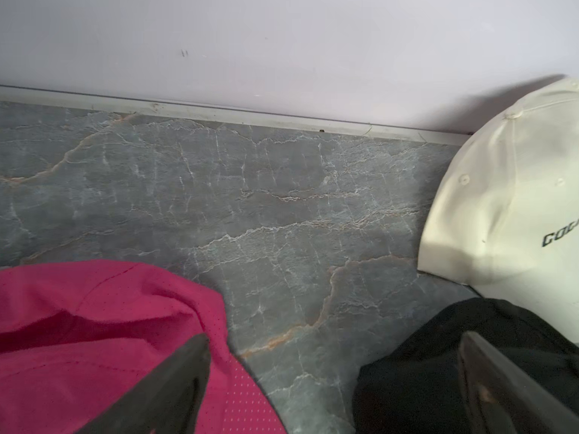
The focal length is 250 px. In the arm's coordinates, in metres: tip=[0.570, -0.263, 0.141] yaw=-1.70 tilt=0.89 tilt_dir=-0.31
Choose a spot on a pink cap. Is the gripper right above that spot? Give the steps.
Pink cap: pixel (81, 334)
Spot straight below the gripper: (296, 334)
Gap right in the picture ≈ -0.130 m
Gap up in the picture ≈ 0.002 m
Picture right, in the arm's axes = (cos(yaw), sin(yaw)) = (cos(-1.70), sin(-1.70)) = (-0.129, -0.992)
Picture up, in the arm's axes = (-sin(yaw), cos(yaw)) = (0.992, -0.129)
Move = gap right × picture right + gap up × picture up = -0.130 × (-0.129, -0.992) + 0.002 × (0.992, -0.129) = (0.019, 0.129) m
New position = tip + move = (0.570, -0.263) + (0.019, 0.129) = (0.589, -0.134) m
Length of the move = √(0.019² + 0.129²) = 0.130 m
Lined up (within 0.02 m)? 0.130 ≥ 0.02, so no
